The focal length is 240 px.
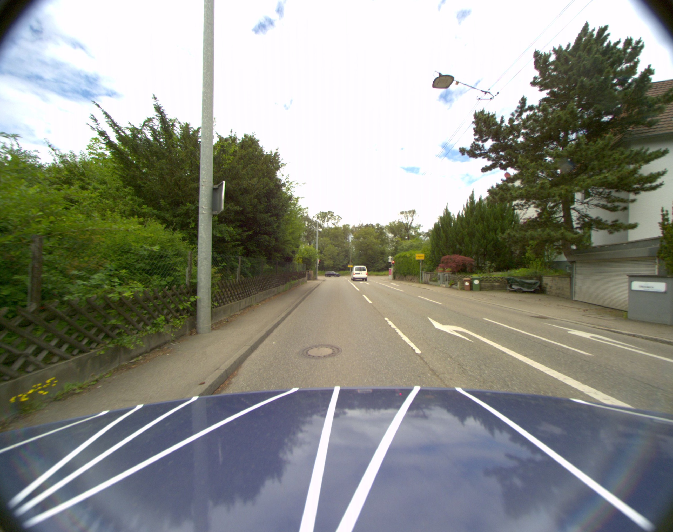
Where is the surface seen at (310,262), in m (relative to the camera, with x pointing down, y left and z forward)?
(-0.78, 3.72, 31.78)

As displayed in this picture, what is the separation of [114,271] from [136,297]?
1000 mm

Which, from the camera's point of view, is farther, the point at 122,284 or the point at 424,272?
the point at 424,272

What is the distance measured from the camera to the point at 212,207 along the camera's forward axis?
490 centimetres

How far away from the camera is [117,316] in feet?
10.7

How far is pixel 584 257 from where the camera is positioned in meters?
10.7

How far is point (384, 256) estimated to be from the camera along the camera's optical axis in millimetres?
68570

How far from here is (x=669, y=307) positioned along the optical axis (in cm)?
649

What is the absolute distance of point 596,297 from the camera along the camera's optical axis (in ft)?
33.6

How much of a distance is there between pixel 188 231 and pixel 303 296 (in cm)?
721

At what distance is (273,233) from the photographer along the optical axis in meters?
10.2

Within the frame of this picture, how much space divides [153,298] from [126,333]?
1.34 m

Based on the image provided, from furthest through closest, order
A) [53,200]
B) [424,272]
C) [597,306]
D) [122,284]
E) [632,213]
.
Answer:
[424,272]
[632,213]
[597,306]
[122,284]
[53,200]

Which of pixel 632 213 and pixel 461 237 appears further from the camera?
pixel 461 237

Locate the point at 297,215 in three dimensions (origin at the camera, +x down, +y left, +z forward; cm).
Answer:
(-307, 234, 1382)

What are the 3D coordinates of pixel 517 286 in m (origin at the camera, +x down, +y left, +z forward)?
(1.15, -11.78, 15.46)

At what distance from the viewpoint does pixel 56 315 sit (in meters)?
2.71

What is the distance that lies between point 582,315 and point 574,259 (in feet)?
13.0

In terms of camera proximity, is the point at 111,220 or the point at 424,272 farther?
the point at 424,272

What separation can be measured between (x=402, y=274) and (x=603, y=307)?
976 inches

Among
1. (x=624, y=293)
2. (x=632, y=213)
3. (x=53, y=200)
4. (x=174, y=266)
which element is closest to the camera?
(x=53, y=200)

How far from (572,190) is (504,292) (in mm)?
8555

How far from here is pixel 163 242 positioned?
192 inches
